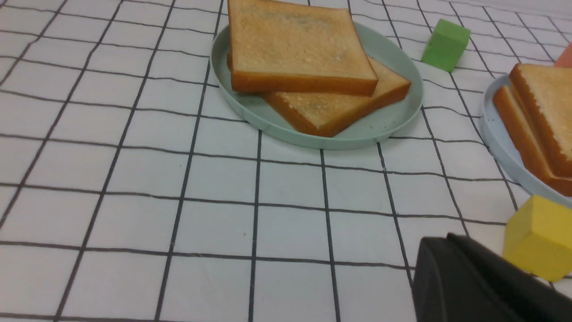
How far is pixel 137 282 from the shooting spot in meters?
0.211

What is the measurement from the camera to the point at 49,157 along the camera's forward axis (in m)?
0.255

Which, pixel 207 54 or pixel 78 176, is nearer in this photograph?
pixel 78 176

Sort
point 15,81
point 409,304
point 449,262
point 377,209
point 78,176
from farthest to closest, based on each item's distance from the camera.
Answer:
point 15,81
point 377,209
point 78,176
point 409,304
point 449,262

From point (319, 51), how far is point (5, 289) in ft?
0.850

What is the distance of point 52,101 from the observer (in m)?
0.288

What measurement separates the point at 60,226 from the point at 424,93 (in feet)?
1.016

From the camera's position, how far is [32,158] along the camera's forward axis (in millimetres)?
253

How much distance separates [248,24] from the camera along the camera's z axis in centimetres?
33.3

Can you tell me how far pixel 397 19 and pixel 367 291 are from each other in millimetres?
346

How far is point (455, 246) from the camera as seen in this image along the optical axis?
10.8 centimetres

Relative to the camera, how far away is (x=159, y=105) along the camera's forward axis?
0.304m

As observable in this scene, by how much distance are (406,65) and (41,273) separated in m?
0.319

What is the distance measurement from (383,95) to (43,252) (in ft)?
0.843

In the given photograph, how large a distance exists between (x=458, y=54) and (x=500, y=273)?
34.5 centimetres

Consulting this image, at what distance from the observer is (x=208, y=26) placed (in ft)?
1.273

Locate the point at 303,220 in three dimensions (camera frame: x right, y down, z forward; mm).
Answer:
(9, 34, 256)

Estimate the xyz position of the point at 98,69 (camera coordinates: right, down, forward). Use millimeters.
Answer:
(-150, -76, 319)

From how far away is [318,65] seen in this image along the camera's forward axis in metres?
0.313

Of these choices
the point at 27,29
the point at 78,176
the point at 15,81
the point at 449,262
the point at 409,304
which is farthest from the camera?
the point at 27,29

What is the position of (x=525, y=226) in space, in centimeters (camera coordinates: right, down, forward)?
(14.7, 3.8, 25.1)

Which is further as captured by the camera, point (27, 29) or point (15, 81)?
point (27, 29)

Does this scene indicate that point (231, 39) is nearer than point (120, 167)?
No
